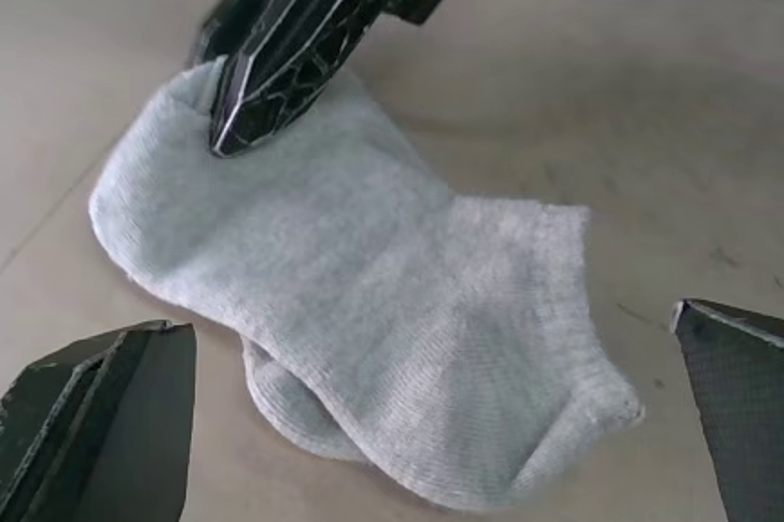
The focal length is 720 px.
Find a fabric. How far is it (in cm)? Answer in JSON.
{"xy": [410, 316], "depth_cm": 19.3}
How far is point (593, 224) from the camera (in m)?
0.22
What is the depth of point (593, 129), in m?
0.25
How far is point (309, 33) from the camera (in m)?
0.23
